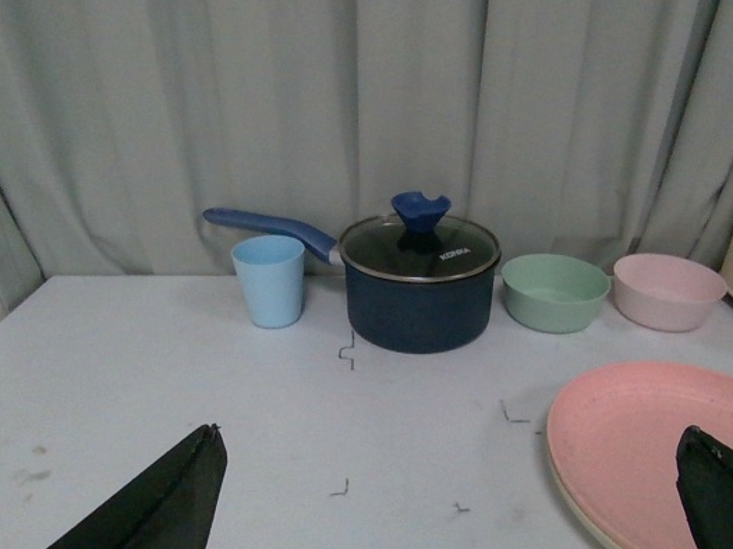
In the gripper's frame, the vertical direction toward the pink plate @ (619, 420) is down.
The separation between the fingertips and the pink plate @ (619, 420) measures 0.42 m.
